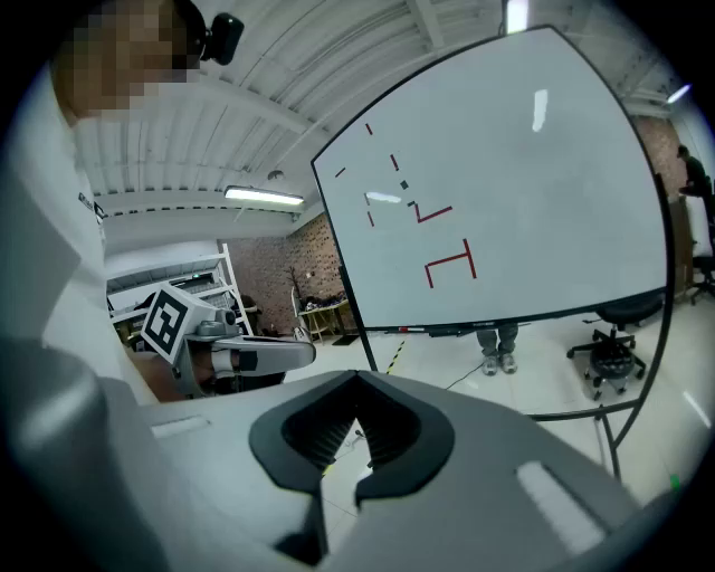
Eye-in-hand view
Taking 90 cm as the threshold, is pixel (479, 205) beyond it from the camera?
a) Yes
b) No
b

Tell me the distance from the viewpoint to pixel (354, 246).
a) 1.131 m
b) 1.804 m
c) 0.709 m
c

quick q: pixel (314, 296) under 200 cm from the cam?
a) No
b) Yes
a

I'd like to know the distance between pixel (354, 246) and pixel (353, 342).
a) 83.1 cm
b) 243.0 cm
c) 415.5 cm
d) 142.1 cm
b

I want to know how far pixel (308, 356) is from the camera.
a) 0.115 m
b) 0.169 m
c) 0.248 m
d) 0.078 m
b

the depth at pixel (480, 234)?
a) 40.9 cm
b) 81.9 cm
a

